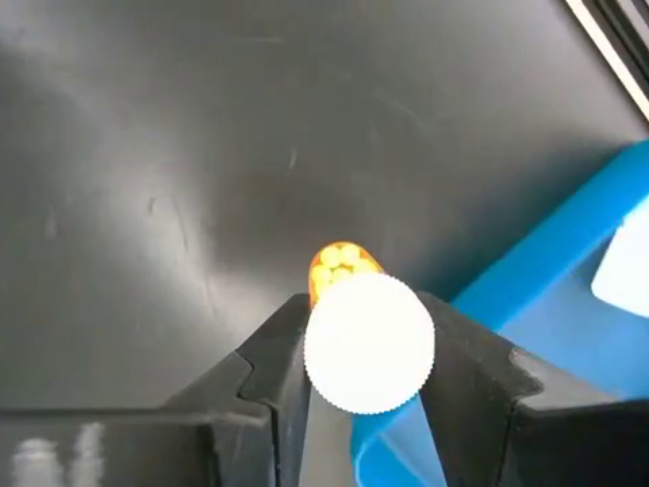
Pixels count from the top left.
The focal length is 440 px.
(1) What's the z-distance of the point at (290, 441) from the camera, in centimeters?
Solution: 7.3
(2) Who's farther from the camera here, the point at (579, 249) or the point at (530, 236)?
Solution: point at (530, 236)
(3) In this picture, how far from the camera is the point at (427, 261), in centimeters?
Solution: 25.4
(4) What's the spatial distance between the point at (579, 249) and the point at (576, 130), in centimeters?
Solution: 9.8
